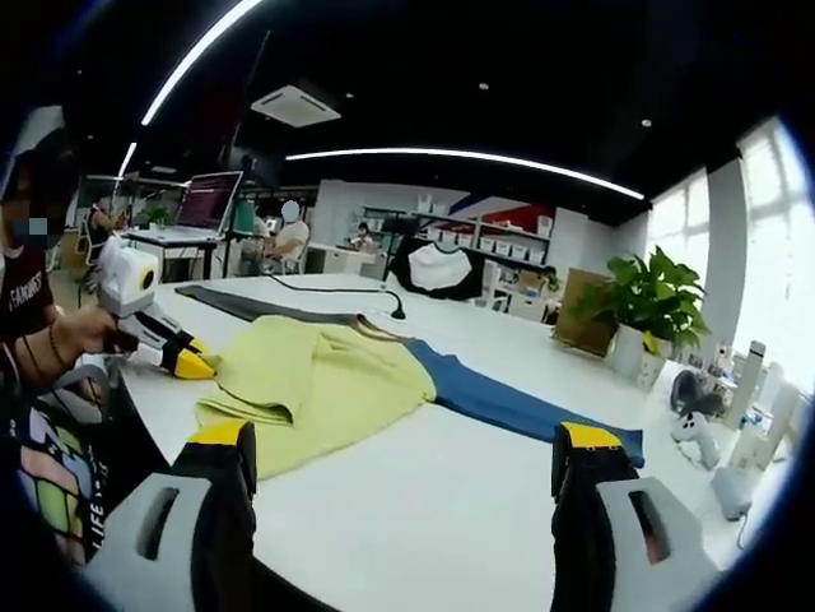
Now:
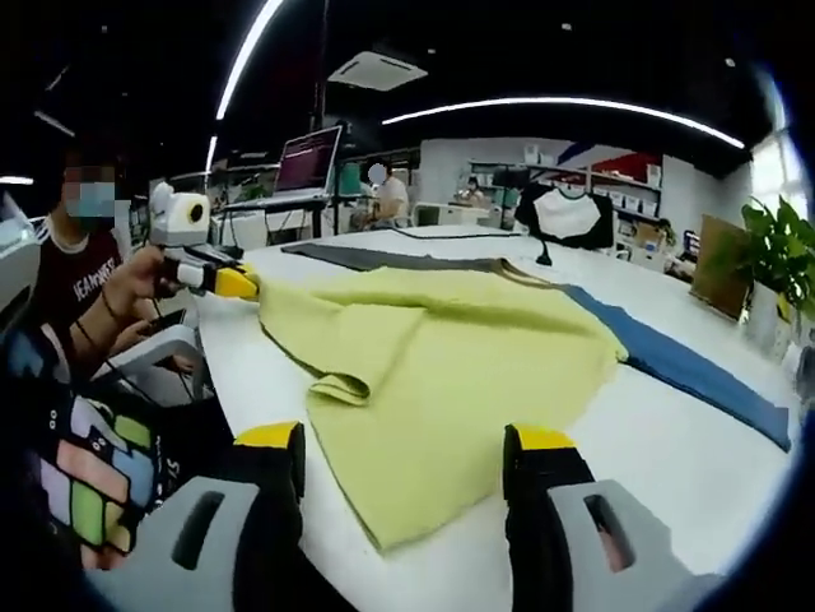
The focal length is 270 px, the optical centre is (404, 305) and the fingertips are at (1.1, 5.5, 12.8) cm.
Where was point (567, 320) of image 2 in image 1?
[393, 368]
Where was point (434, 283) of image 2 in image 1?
[300, 333]
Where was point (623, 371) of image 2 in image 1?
[426, 409]
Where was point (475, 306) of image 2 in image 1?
[326, 354]
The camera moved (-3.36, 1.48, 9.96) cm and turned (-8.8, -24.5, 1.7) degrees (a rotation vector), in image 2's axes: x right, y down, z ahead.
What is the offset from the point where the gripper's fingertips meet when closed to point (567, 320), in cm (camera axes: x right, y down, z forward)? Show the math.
In image 1: (393, 368)
Lens distortion: too large to triangulate
Depth by eye ≈ 24.7 cm
Right of the camera ≈ 17.2 cm
Down from the camera ≈ 1.6 cm
Offset = (right, down, depth) − fingertips = (17.2, 1.6, 24.7) − (1.1, 5.5, 12.8) = (16.1, -3.9, 11.9) cm
Between the fingers? no
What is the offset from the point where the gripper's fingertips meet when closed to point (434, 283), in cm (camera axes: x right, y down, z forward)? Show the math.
In image 1: (300, 333)
Lens distortion: too large to triangulate
Depth by eye ≈ 33.3 cm
Right of the camera = (x − centre x) × depth ÷ focal length = (434 − 404) × 33.3 ÷ 270 = 3.7 cm
Down from the camera = (y − centre y) × depth ÷ focal length = (283 − 305) × 33.3 ÷ 270 = -2.7 cm
Offset = (right, down, depth) − fingertips = (3.7, -2.7, 33.3) − (1.1, 5.5, 12.8) = (2.6, -8.2, 20.5) cm
Between the fingers? no
